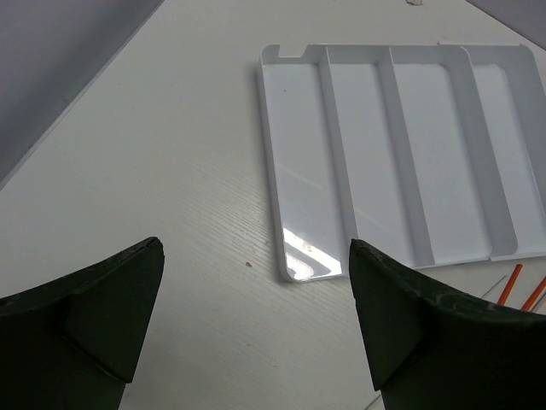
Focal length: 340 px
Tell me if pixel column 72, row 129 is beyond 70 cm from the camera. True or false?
False
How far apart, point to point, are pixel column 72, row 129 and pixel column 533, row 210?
55.7 cm
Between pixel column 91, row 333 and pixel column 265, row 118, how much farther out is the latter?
28.3 cm
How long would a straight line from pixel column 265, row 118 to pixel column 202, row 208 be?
12.2 cm
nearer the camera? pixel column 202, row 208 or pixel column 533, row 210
Pixel column 202, row 208
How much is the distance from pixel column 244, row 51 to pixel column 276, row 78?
5.2 cm
